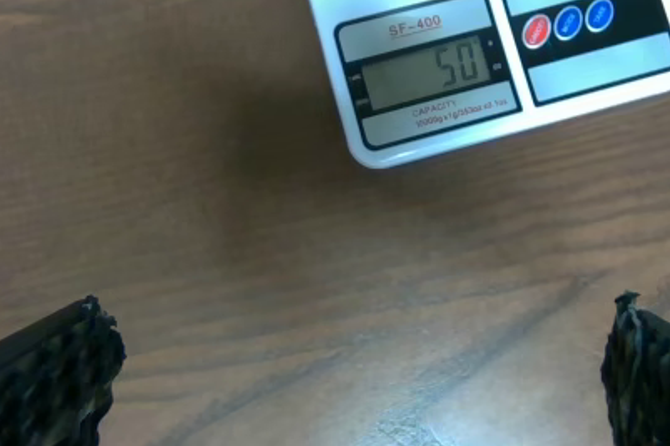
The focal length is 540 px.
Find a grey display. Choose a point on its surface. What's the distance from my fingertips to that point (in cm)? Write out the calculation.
Where the fingertips would meet: pixel (361, 342), depth ≈ 9.5 cm
Grey display: pixel (441, 67), depth ≈ 22.6 cm
Ahead = object depth - fingertip depth = 22.6 - 9.5 = 13.1 cm
Right of the fingertips ≈ 3.2 cm
Down from the fingertips ≈ -6.8 cm
Total distance = √(ahead² + right² + down²) = √(13.1² + 3.2² + (-6.8)²) = 15.1 cm
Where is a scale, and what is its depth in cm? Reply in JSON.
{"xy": [498, 25], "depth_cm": 22.9}
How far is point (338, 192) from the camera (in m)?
0.231
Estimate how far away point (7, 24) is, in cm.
24.8
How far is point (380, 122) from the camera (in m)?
0.222
